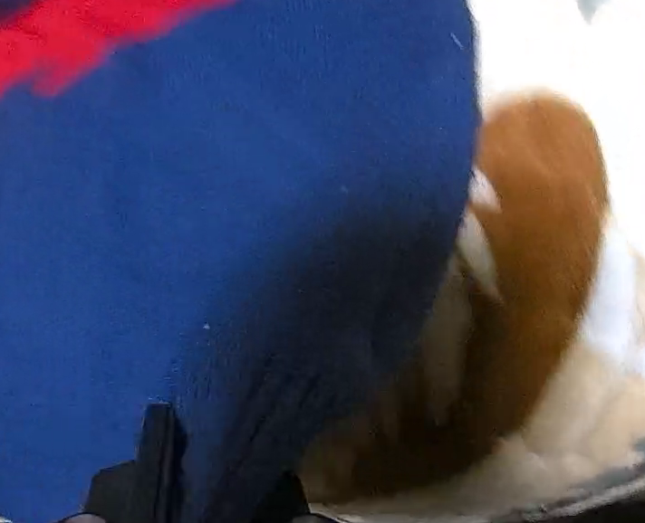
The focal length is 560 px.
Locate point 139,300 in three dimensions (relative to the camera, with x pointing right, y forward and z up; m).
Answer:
(-0.060, 0.175, -0.013)

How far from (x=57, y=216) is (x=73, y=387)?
0.071 m

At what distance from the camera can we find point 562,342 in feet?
0.411

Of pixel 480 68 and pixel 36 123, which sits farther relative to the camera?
pixel 36 123

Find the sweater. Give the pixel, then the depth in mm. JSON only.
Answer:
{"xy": [160, 196], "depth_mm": 182}

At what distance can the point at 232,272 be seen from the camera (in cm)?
16.1

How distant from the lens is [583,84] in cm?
13.3

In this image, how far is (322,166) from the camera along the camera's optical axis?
158 millimetres

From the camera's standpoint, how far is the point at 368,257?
144 millimetres

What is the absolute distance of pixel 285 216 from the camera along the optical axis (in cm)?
15.8

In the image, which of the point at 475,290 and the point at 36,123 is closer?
the point at 475,290

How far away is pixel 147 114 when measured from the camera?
0.644 ft

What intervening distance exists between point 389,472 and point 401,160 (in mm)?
83

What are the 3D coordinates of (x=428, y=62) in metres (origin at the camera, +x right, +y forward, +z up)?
(0.032, 0.150, 0.055)

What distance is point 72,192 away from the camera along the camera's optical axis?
0.205 m

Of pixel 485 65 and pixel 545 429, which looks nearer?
pixel 545 429

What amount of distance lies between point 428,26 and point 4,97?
231mm

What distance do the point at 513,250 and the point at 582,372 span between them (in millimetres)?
34
